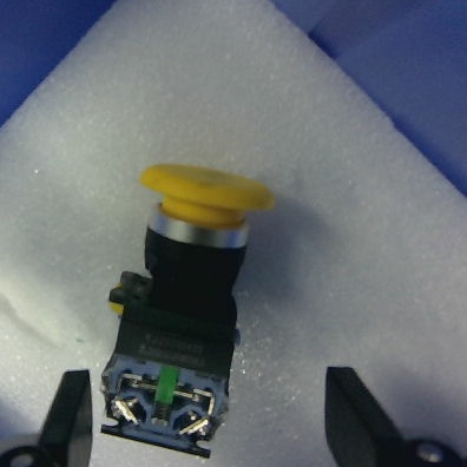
Q: If the end effector should aim straight at the blue bin at pixel <421, 1>, what in-plane move is needed? I need it in mm. Return JSON. Positive means right and up.
A: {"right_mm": 35, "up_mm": 100}
